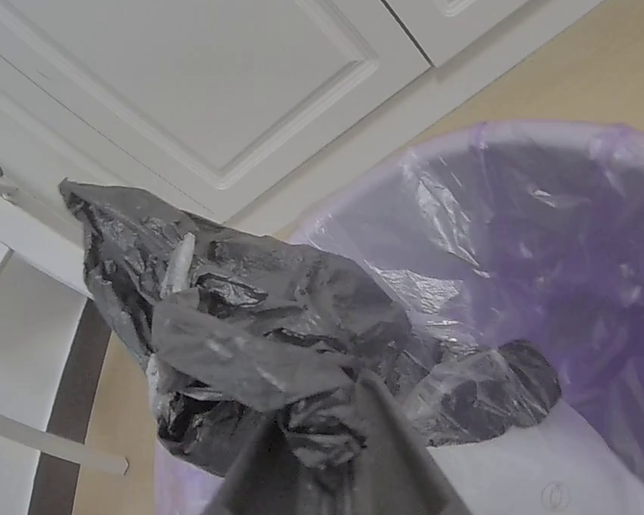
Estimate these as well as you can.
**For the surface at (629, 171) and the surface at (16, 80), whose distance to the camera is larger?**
the surface at (16, 80)

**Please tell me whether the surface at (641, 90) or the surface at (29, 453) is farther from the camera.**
the surface at (29, 453)

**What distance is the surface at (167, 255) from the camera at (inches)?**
4.0 inches

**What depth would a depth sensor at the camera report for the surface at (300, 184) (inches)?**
23.7 inches

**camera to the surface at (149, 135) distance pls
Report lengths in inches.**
19.7 inches

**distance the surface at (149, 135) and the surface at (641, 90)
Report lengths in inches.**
24.2 inches

